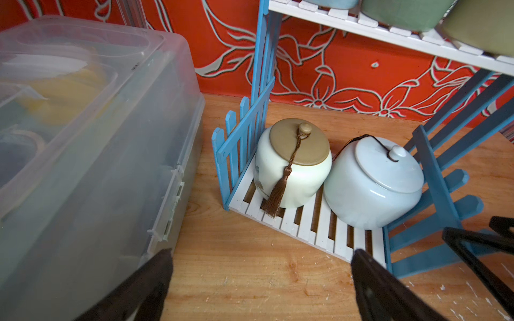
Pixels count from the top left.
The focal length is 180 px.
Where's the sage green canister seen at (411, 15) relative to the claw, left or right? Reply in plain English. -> The lateral correction needed for the sage green canister seen at (411, 15) is to the right.
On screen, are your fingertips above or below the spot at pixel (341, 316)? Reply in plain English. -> The fingertips appear above the spot at pixel (341, 316) in the camera image.
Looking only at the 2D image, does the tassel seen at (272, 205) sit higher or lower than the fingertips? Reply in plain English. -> The tassel seen at (272, 205) is higher in the 2D image.
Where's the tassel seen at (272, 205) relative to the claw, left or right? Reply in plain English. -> The lateral correction needed for the tassel seen at (272, 205) is to the right.
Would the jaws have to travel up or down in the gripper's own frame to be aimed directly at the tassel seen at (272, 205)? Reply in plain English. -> In gripper coordinates, the vertical direction toward the tassel seen at (272, 205) is down.
